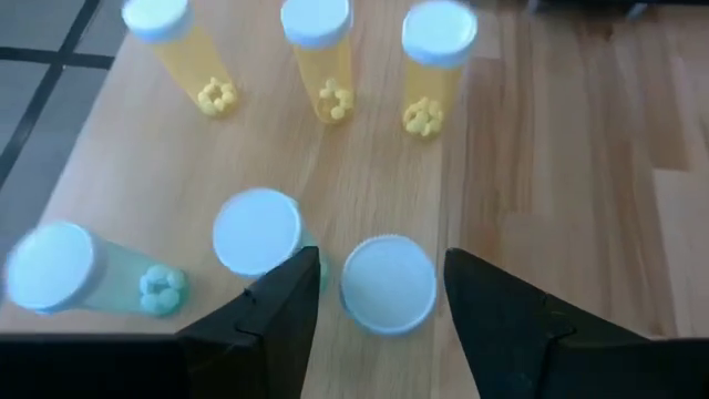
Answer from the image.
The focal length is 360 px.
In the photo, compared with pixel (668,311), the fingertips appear higher.
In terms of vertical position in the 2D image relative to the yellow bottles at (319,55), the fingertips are further down.
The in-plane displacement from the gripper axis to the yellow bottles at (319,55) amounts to 2.5 centimeters to the left and 6.1 centimeters up.
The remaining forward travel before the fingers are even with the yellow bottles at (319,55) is 5.3 centimeters.
